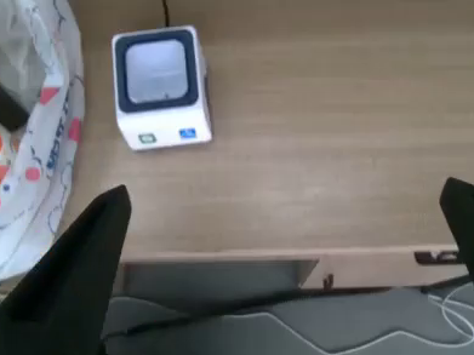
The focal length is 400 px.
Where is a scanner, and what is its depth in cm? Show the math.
Pixel: (160, 84)
Opposite edges: (155, 29), (167, 147)
Apparent size = √((167 - 155)² + (147 - 29)²) = 119 px
True size ≈ 12.4 cm
Distance from the camera = focal length · true size / apparent size = 400 · 12.4 / 119 = 41.7 cm
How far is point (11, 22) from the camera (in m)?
0.471
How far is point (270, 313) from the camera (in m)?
1.088
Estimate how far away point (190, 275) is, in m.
1.124
